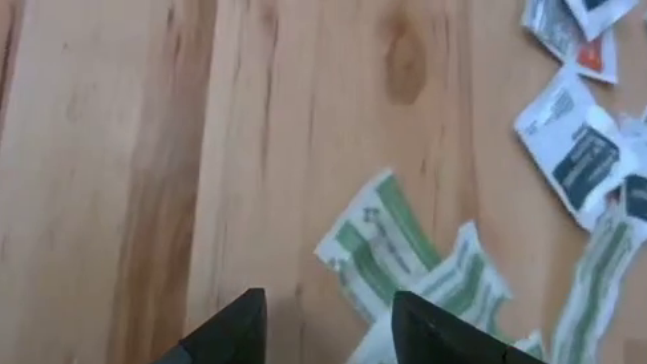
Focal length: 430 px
Does the right half of the photo contain less or more of the small white packet @ [567, 130] than the left half? -> more
From the viewpoint of someone standing in front of the camera but facing away from the lens, on which side, left or right, does the small white packet @ [567, 130] sit relative to the green-striped strip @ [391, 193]? -> right
Suppose the image is a map with north at the bottom. Is the small white packet @ [567, 130] north of the green-striped strip? -> no
